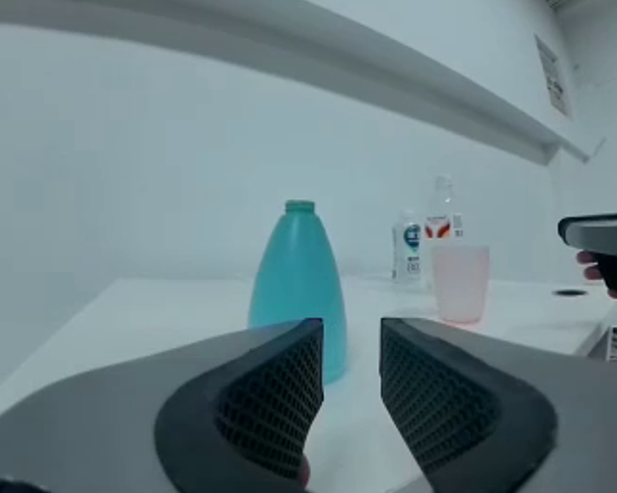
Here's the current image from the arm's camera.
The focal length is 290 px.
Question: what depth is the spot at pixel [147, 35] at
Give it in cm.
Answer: 60.9

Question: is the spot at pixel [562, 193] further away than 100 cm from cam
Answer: yep

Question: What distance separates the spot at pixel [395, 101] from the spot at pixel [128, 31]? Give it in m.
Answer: 0.908

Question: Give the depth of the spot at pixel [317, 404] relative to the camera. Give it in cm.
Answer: 11.9

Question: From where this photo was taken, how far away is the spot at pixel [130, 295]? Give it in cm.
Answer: 46.3

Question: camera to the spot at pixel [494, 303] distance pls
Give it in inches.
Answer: 16.8

